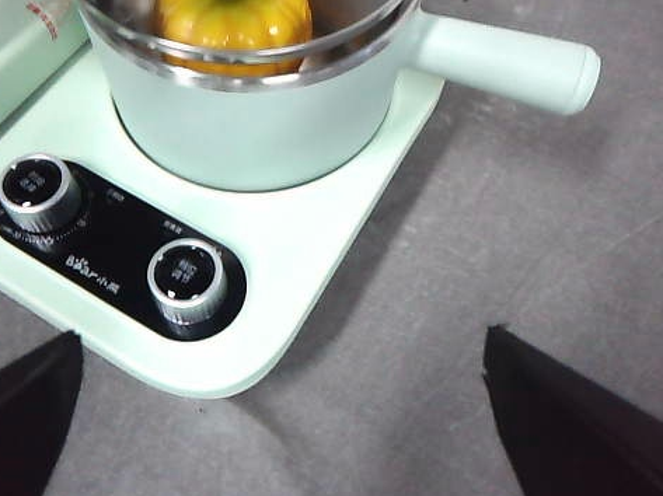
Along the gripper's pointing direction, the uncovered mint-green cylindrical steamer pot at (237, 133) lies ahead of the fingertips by 16 cm.
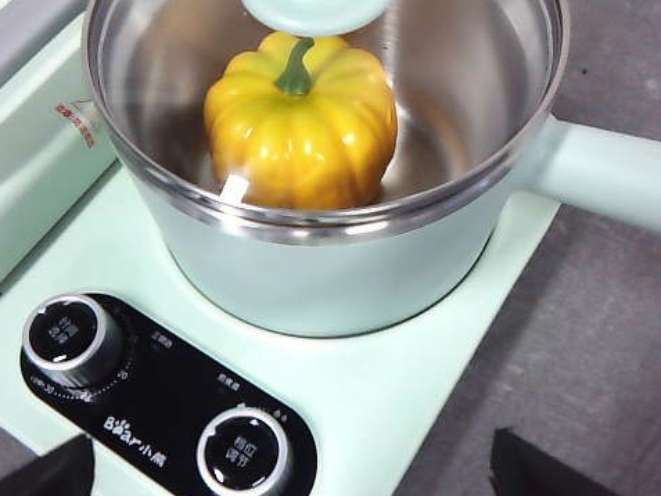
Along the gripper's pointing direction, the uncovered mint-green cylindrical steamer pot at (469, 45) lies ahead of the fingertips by 16 cm.
